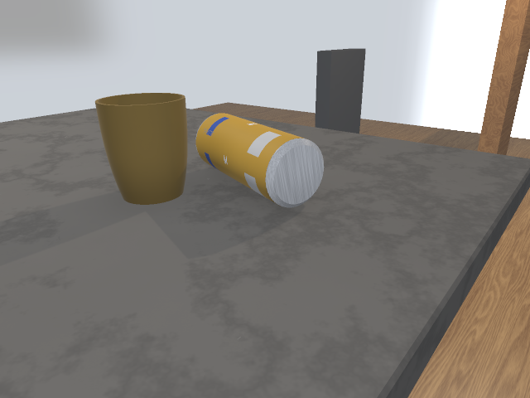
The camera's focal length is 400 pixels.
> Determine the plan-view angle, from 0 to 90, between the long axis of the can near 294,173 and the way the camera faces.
~32°
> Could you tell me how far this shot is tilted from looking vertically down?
~68°
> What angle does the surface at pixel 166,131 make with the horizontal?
~88°
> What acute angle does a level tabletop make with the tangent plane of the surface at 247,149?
~57°
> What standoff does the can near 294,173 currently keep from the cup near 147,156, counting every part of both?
~0.025m
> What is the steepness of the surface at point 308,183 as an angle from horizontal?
~90°
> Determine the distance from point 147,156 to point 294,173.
~0.108m
